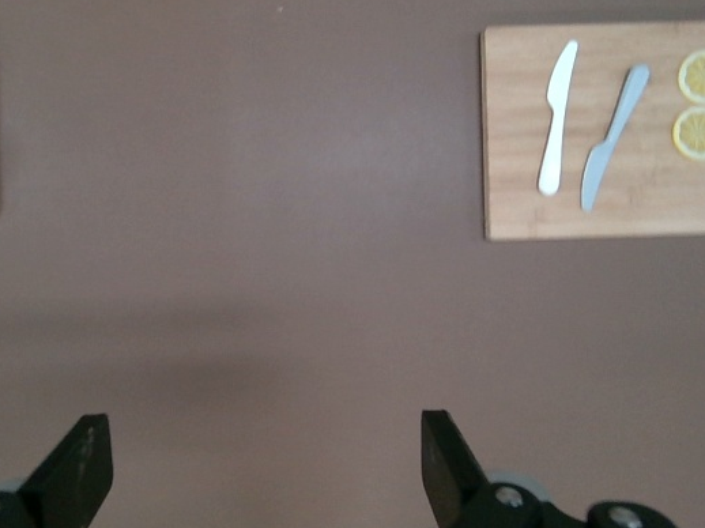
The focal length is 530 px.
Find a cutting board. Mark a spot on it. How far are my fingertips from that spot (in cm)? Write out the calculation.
Where the fingertips would meet: at (266, 421), depth ≈ 16.4 cm
Cutting board: at (656, 192), depth ≈ 59.1 cm
Ahead = object depth - fingertip depth = 59.1 - 16.4 = 42.7 cm
Right of the fingertips ≈ 41.3 cm
Down from the fingertips ≈ -10.1 cm
Distance = √(ahead² + right² + down²) = √(42.7² + 41.3² + (-10.1)²) = 60.3 cm
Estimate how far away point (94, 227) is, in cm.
60.3
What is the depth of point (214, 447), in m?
0.61
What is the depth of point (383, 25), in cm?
60.0
